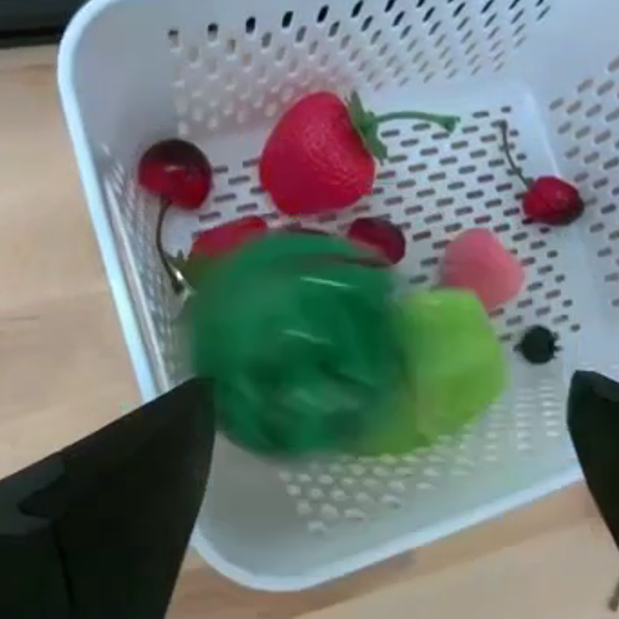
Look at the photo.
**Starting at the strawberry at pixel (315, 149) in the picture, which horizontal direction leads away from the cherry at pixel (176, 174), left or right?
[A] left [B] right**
[B]

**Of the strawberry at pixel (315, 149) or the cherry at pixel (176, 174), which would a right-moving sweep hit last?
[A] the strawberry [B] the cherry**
[A]

